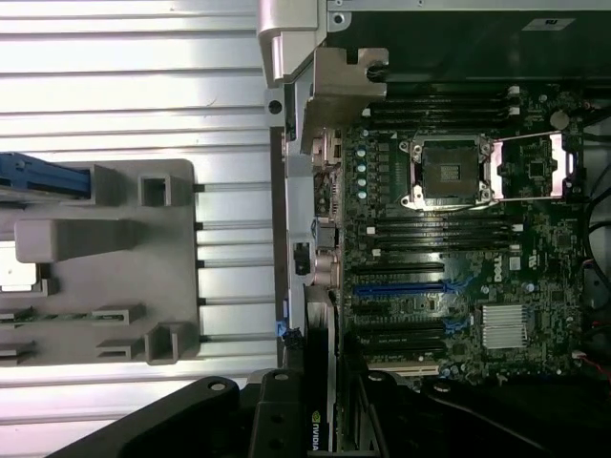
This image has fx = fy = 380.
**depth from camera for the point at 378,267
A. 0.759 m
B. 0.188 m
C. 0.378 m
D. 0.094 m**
C.

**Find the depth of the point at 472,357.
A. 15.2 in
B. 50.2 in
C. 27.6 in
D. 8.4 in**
A.

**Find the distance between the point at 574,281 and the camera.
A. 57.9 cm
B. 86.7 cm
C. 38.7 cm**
C.

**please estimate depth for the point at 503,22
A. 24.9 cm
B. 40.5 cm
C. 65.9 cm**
A.

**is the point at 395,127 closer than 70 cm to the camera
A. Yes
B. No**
A.

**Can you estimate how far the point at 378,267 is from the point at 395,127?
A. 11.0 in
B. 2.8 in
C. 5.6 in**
C.

